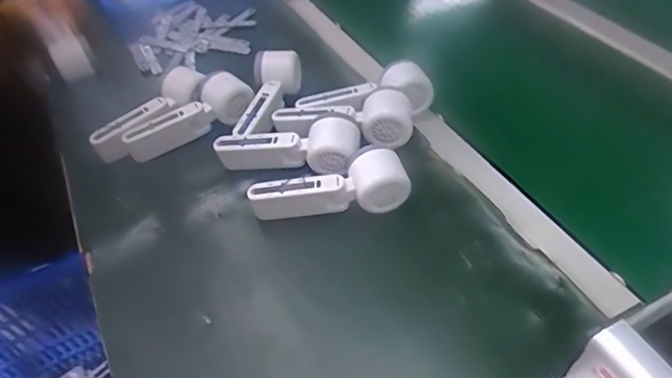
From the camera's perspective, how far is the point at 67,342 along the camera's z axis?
1.018 m

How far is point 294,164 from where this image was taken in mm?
565

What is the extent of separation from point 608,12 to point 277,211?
3.660 ft

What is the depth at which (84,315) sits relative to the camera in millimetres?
1016

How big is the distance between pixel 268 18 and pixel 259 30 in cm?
2.6

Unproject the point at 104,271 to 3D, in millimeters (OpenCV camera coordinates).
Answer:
(-232, 82, 498)

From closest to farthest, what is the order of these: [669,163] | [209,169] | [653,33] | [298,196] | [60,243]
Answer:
[298,196] → [209,169] → [669,163] → [60,243] → [653,33]

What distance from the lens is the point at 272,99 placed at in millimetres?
603

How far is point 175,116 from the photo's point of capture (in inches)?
22.81

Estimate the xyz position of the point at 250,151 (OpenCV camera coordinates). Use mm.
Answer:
(-95, -42, 551)

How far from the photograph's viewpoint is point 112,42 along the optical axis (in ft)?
2.075

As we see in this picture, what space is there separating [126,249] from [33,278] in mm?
539

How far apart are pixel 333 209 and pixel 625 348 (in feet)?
0.991

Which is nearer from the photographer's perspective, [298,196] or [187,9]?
[298,196]

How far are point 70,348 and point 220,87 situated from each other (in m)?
0.749

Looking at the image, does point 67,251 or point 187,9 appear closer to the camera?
point 187,9

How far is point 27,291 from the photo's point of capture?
933mm

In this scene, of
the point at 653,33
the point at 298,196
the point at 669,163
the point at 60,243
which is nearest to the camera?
the point at 298,196

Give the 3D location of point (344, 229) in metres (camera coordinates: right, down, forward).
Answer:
(0.009, 0.043, 0.524)

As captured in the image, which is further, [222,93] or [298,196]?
[222,93]

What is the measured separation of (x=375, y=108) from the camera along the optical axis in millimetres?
556

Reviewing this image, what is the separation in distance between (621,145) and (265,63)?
0.518m

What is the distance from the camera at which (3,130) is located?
2.105 feet
